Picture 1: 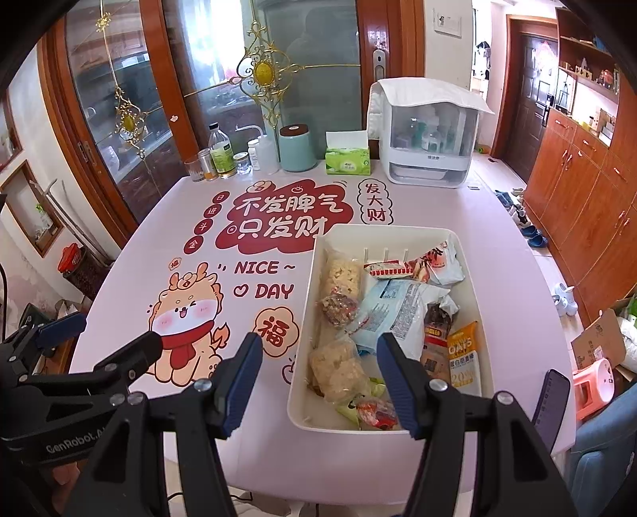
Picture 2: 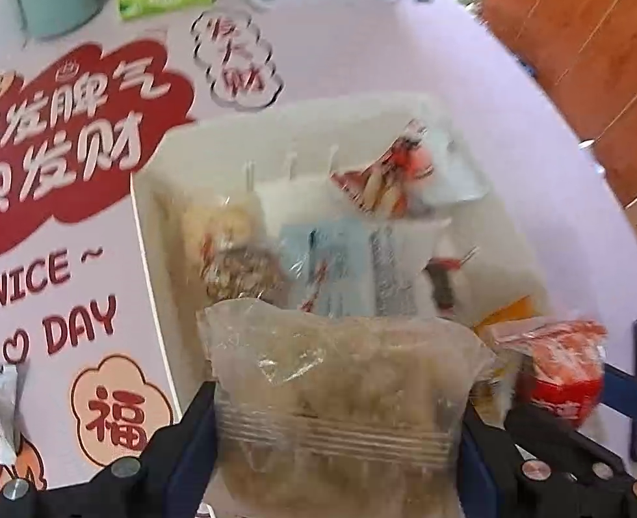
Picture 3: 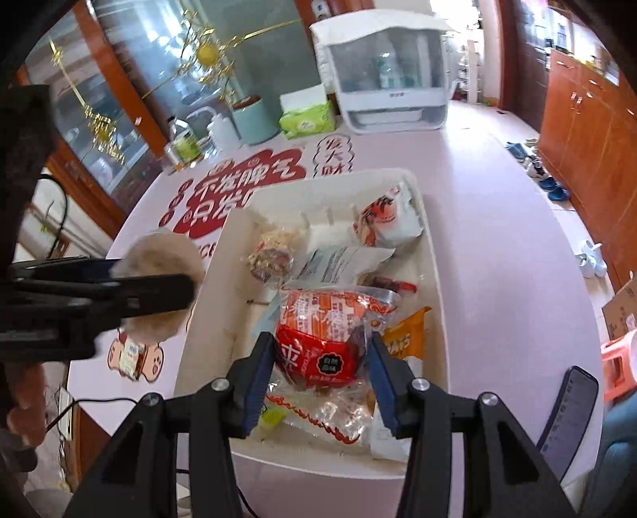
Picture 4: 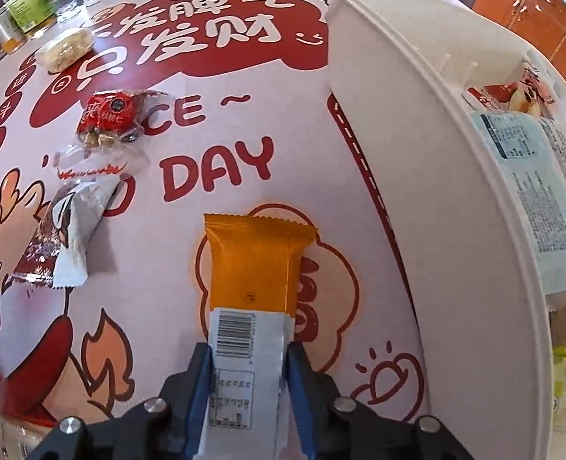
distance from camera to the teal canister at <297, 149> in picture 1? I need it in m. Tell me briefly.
Maybe 0.648m.

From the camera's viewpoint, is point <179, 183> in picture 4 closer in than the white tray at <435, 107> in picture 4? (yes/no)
No.

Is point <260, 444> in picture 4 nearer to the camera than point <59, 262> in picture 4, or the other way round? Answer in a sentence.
Point <260, 444> in picture 4 is closest.

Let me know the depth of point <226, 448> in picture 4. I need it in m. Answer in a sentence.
The camera is 0.089m from point <226, 448> in picture 4.

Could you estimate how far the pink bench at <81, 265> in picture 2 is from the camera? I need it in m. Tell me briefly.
About 0.292m from the camera.

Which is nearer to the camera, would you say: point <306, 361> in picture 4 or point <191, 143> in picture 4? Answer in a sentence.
Point <306, 361> in picture 4 is nearer the lens.

